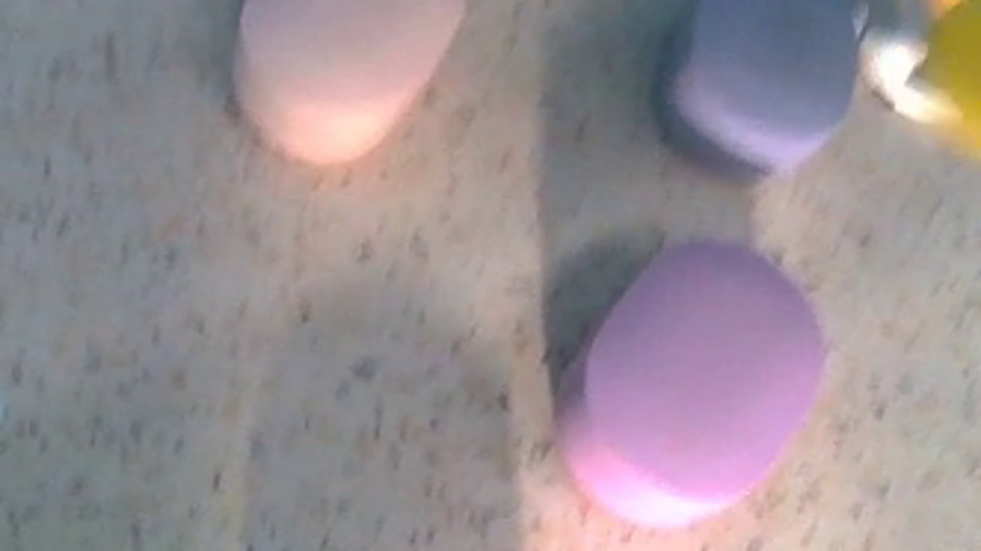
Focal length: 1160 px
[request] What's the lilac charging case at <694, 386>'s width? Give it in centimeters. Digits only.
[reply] 3.9
